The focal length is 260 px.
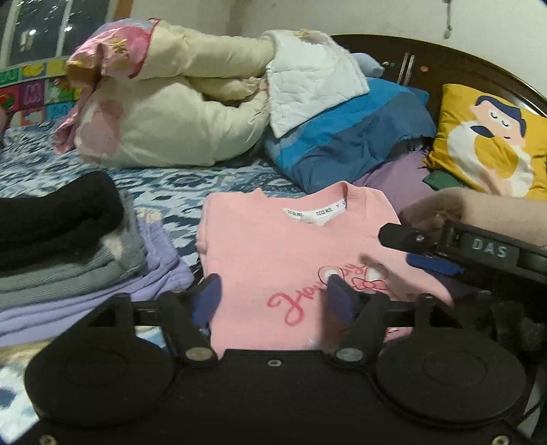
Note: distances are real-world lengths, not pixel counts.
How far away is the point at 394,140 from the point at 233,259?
1.631ft

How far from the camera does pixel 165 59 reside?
15.49 inches

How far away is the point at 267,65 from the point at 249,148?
0.804 feet

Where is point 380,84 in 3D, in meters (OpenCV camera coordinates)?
(0.285, -0.367, 0.572)

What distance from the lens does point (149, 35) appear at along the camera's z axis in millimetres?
356

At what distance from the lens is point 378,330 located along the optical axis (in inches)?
2.80

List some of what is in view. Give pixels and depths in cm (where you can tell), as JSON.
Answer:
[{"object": "yellow cushion", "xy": [489, 144]}, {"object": "blue patterned bed sheet", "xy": [164, 191], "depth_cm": 48.8}, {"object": "blue blanket", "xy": [342, 136], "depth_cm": 57.2}, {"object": "cream quilt", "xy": [170, 113], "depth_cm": 47.6}, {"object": "pink sweater", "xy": [280, 246]}]

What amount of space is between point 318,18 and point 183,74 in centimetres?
90.5

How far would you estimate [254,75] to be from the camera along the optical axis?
600 mm

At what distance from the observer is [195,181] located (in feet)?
1.812

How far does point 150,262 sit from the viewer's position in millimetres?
203

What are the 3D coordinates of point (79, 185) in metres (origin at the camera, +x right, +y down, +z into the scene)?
(-0.191, -0.035, 0.195)

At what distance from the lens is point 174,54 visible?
397 mm

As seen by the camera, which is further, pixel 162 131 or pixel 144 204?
pixel 162 131

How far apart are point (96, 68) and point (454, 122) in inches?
33.73

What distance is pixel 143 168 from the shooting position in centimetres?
59.2

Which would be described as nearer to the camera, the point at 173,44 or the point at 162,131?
the point at 173,44

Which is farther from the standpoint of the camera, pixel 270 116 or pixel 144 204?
pixel 270 116
